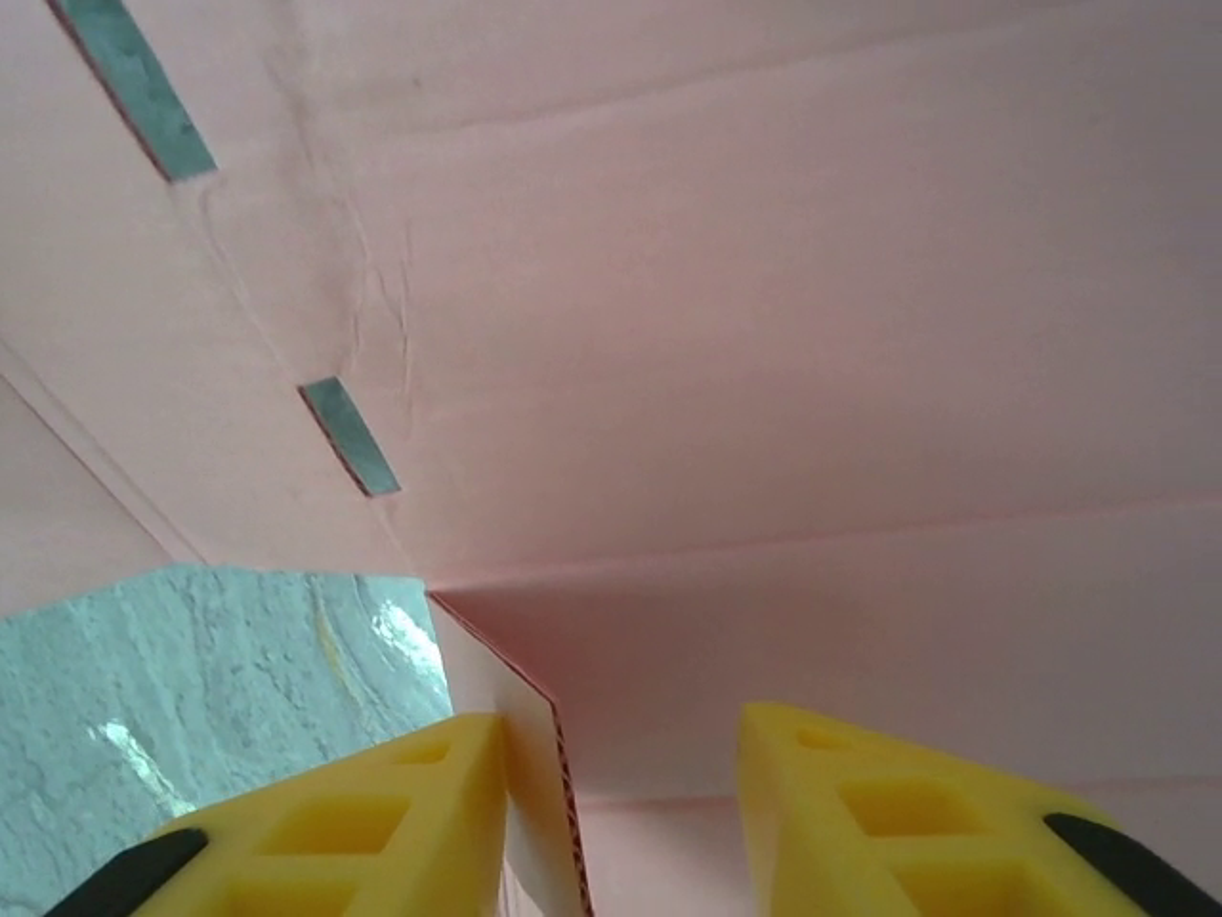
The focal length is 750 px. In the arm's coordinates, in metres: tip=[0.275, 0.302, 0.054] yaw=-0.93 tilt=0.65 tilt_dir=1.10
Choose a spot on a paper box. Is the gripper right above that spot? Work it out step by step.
Paper box: pixel (764, 289)
Where the gripper would land: (667, 709)
Offset right in the picture ≈ 0.021 m
Offset up in the picture ≈ 0.052 m
Picture right, in the arm's axes = (cos(yaw), sin(yaw)) = (cos(-0.93), sin(-0.93)) = (0.598, -0.802)
Picture up, in the arm's axes = (-sin(yaw), cos(yaw)) = (0.802, 0.598)
Move = offset right · picture right + offset up · picture up = 0.021 · (0.598, -0.802) + 0.052 · (0.802, 0.598) = (0.054, 0.014) m
New position = tip + move = (0.275, 0.302) + (0.054, 0.014) = (0.329, 0.316) m
Distance to move = √(0.054² + 0.014²) = 0.056 m
Lined up (within 0.02 m)? 0.056 ≥ 0.02, so no
